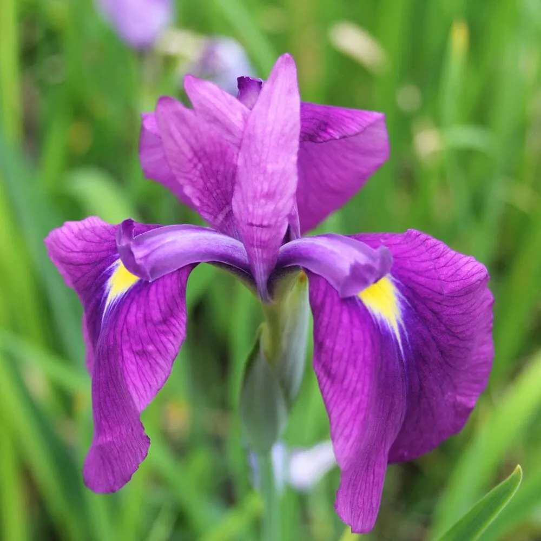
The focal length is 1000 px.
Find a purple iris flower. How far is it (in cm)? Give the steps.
Position in the image: (256, 233)
Endpoints: (65, 223), (477, 395)
Size in the image = √((477 − 65)² + (395 − 223)²) = 446 px
Actual size ≈ 11.6 cm
Distance from the camera = focal length × actual size / size in the image = 1000 × 11.6 / 446 = 26.0 cm
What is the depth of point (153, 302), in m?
0.260
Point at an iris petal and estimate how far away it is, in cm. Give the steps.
Position in the image: (399, 362)
Endpoints: (347, 522), (438, 241)
Size in the image = √((438 − 347)² + (522 − 241)²) = 295 px
Actual size ≈ 7.7 cm
Distance from the camera = focal length × actual size / size in the image = 1000 × 7.7 / 295 = 26.1 cm
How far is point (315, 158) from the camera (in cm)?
30.0
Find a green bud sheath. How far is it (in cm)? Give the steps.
Position in the image: (276, 364)
Endpoints: (256, 452), (297, 274)
Size in the image = √((297 − 256)² + (452 − 274)²) = 183 px
Actual size ≈ 5.1 cm
Distance from the camera = focal length × actual size / size in the image = 1000 × 5.1 / 183 = 27.9 cm
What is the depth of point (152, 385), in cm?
24.9
